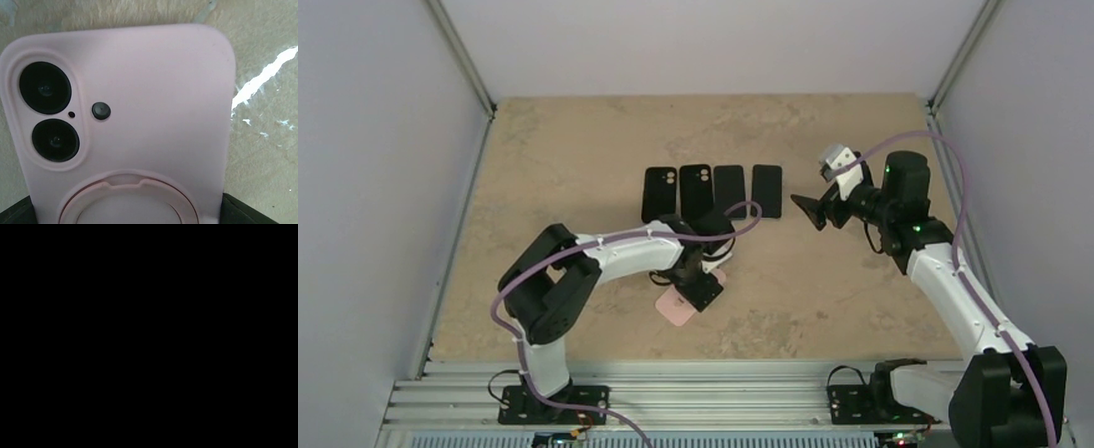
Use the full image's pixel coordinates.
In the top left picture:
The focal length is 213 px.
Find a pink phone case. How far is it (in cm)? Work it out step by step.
Pixel: (130, 108)
Endpoints: (14, 142), (227, 142)
Size in the image = 227 - 14 = 213 px
Physical size ≈ 7.3 cm
Distance = focal length × physical size / size in the image = 213 × 7.3 / 213 = 7.3 cm
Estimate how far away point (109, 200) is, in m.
0.08
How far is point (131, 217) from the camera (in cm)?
7.9
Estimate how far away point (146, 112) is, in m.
0.07
